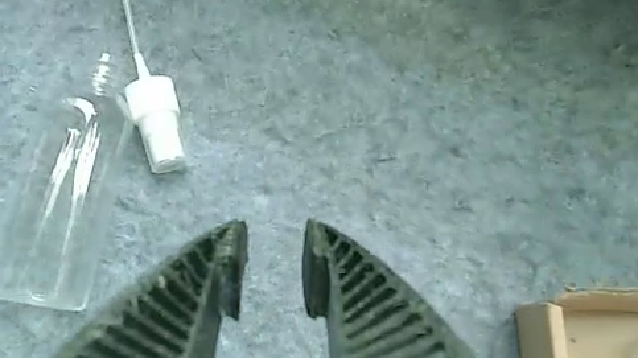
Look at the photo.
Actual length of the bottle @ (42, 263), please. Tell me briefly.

I'd say 122 mm.

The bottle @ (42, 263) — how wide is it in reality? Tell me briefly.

Just about 42 mm.

